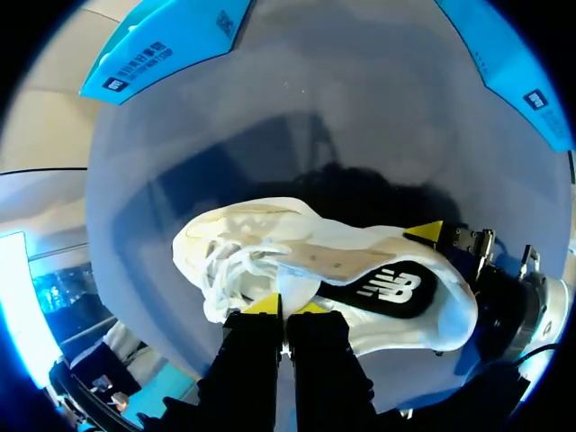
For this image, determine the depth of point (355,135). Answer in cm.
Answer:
Roughly 17.6 cm.
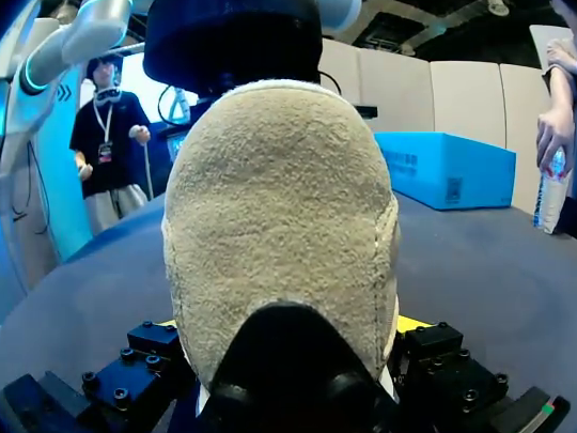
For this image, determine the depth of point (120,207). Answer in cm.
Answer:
Roughly 101.5 cm.
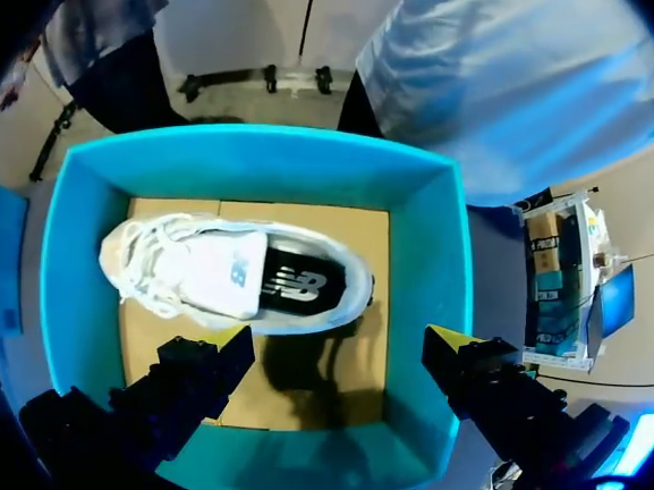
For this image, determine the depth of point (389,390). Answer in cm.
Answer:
Roughly 24.9 cm.
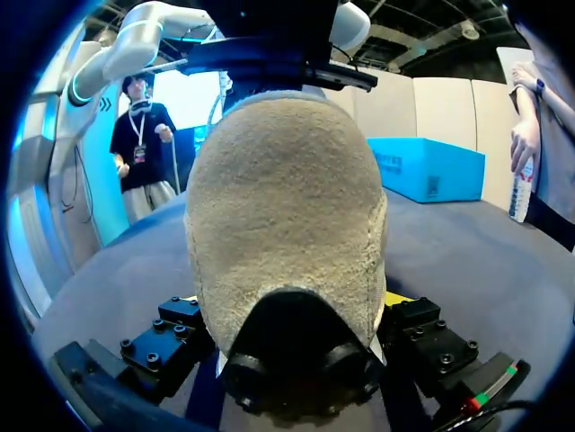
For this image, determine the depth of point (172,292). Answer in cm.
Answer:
Roughly 13.7 cm.
